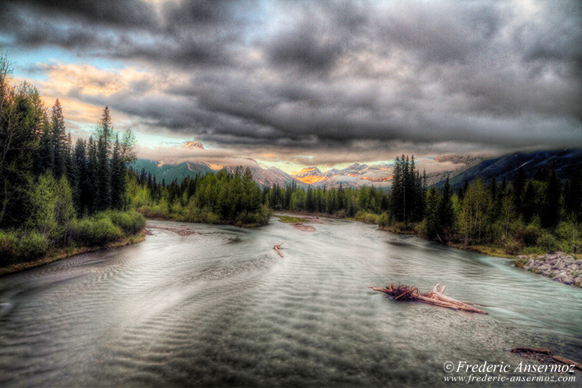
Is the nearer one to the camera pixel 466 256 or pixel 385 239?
pixel 466 256

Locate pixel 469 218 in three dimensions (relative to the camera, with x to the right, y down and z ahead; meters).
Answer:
(34.34, 4.65, 49.09)

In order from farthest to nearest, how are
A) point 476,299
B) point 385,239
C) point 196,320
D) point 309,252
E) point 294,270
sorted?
point 385,239
point 309,252
point 294,270
point 476,299
point 196,320

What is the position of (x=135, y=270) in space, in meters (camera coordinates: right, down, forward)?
(-14.10, 6.93, 23.20)

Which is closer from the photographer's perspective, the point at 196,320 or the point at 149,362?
the point at 149,362

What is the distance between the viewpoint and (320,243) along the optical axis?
47031mm

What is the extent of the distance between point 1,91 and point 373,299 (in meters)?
40.0

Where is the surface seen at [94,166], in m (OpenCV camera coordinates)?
(-35.67, -5.09, 46.47)

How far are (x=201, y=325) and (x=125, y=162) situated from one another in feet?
162

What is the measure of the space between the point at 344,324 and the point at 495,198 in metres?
67.1

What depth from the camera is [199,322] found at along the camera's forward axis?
12.6 meters

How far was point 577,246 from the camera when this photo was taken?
3550 centimetres

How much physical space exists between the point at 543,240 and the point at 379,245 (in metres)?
23.0

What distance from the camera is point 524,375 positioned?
8781mm

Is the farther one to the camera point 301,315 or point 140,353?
point 301,315

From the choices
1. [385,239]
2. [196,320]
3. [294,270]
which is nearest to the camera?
[196,320]

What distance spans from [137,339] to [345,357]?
8526 millimetres

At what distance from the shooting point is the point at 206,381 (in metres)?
7.95

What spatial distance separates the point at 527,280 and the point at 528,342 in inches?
712

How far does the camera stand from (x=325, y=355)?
9.67m

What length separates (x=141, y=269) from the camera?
77.3 ft

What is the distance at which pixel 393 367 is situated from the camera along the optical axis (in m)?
8.99

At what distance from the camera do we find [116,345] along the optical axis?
10.2 meters
